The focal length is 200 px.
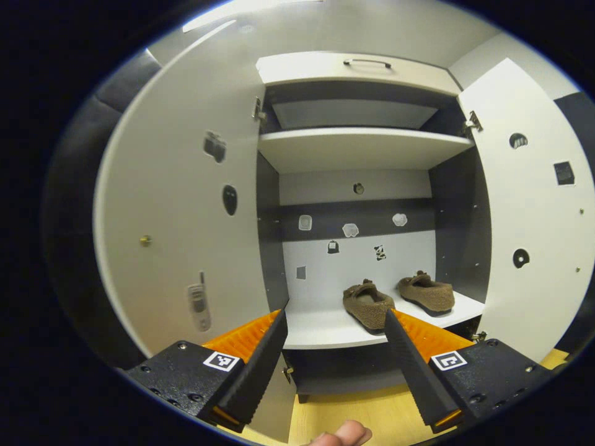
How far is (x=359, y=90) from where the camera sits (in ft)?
1.189

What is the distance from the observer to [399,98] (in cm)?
37.1

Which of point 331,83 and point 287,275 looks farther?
point 287,275

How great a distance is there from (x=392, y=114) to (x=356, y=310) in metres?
0.617

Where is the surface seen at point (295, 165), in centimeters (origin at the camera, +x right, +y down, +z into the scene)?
(-1.0, -17.8, 52.6)

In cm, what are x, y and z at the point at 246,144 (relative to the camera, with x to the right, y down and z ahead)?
(-8.3, -13.6, 28.0)

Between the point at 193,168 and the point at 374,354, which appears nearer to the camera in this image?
the point at 193,168

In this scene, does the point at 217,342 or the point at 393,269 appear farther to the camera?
the point at 393,269

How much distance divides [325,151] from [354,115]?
8.37 inches

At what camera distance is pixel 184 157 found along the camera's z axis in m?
0.139

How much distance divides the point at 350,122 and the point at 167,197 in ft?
1.970

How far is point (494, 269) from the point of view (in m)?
0.248

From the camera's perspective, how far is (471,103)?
0.233 meters

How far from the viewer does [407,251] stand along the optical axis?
54.7 cm

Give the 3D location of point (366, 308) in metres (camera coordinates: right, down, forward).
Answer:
(0.129, 0.192, 0.337)

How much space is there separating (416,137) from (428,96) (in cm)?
18.7

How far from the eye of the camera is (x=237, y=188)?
0.827 ft

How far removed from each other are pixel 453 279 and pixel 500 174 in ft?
1.210

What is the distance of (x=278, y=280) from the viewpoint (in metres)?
0.494

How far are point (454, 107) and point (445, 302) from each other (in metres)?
0.548

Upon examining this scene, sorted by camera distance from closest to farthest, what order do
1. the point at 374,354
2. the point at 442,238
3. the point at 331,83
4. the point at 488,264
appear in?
the point at 488,264 → the point at 331,83 → the point at 374,354 → the point at 442,238

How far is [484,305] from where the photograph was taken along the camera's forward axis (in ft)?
0.870

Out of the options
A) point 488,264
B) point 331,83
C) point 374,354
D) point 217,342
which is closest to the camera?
point 217,342
